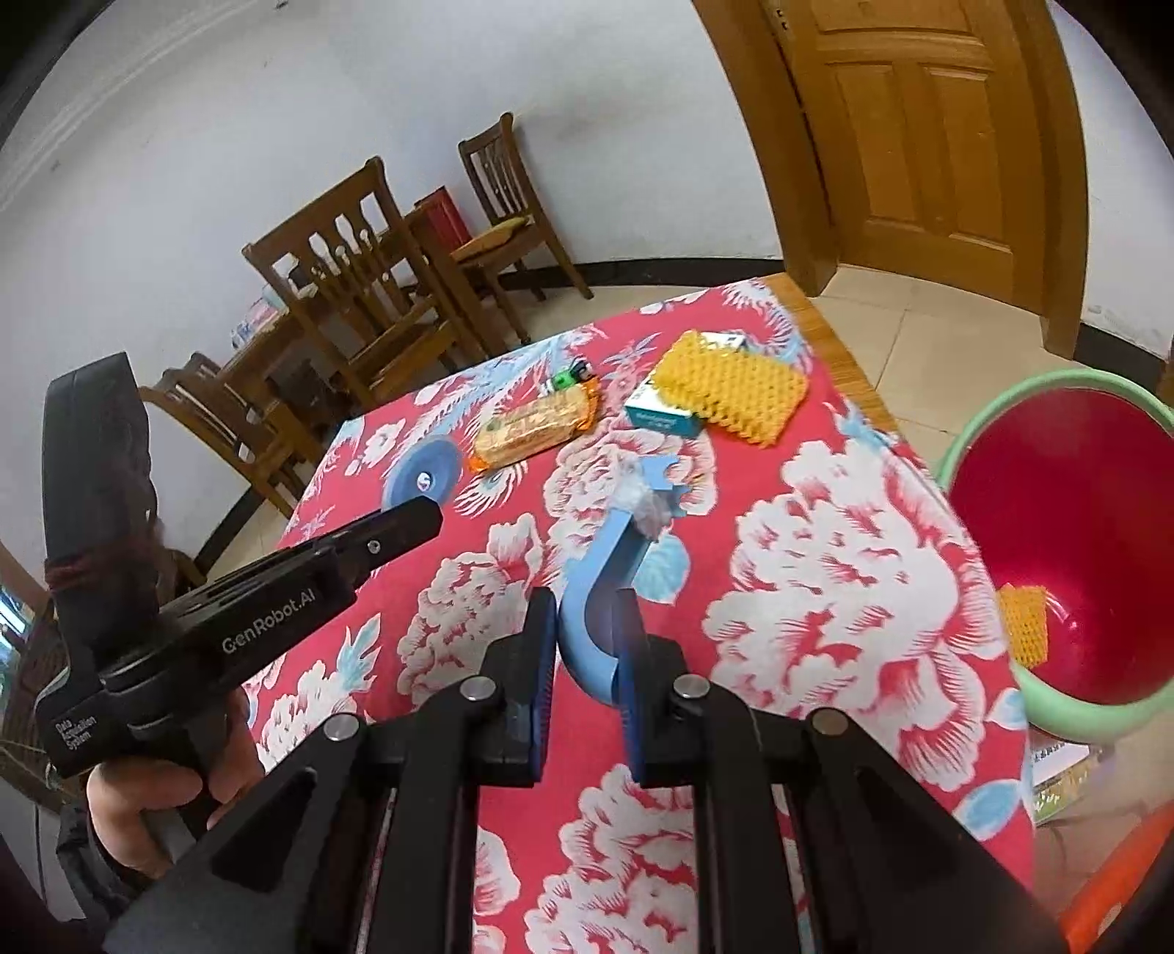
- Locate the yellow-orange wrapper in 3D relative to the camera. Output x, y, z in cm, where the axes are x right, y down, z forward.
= -2.3, -4.5, 31.2
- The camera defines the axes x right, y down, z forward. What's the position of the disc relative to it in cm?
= -6.9, -0.8, 19.7
